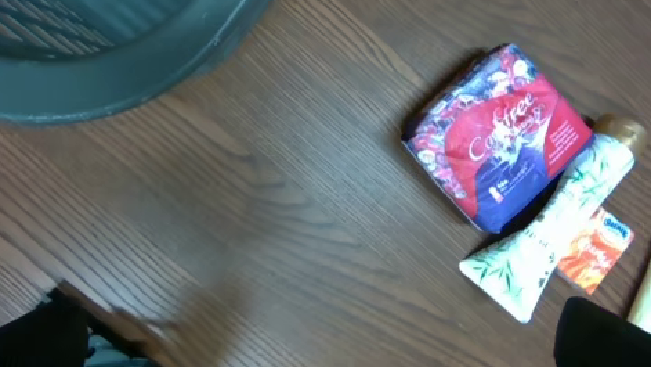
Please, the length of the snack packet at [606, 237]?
The true length of the snack packet at [606, 237], not its pixel size, is 7.4 centimetres.
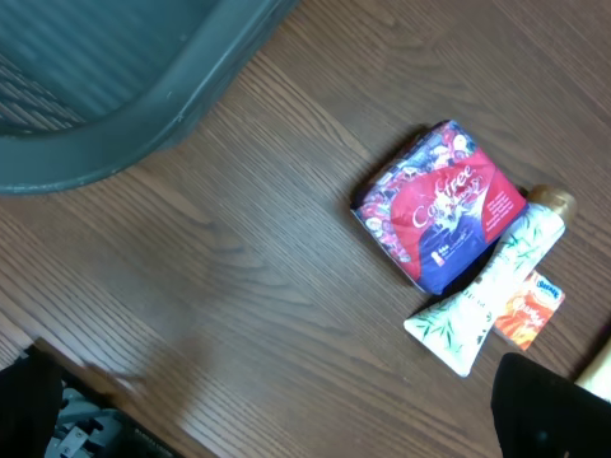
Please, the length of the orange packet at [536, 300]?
The true length of the orange packet at [536, 300], not its pixel size, is 7.4 centimetres.
